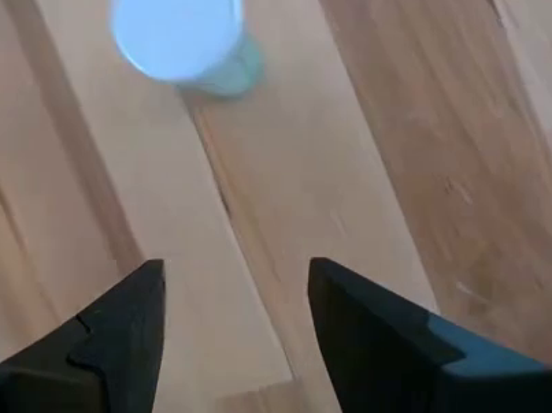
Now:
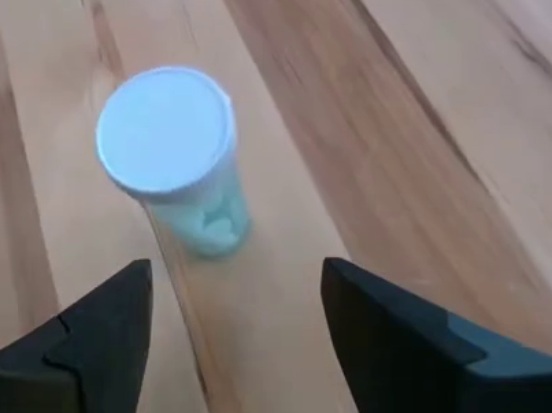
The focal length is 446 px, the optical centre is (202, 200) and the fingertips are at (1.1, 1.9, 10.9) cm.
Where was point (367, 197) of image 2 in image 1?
[375, 36]
